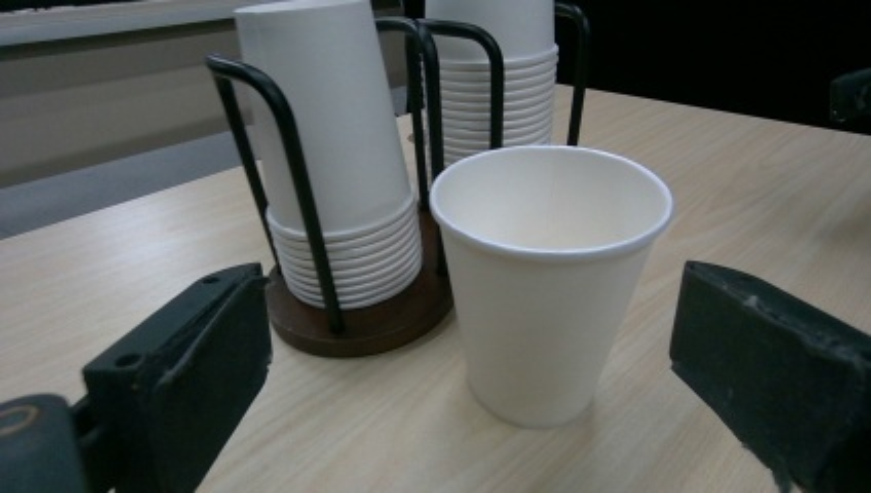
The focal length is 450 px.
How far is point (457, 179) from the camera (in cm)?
16.1
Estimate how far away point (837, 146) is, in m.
0.37
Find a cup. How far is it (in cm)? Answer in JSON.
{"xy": [549, 278], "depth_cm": 12.2}
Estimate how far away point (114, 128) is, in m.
1.15
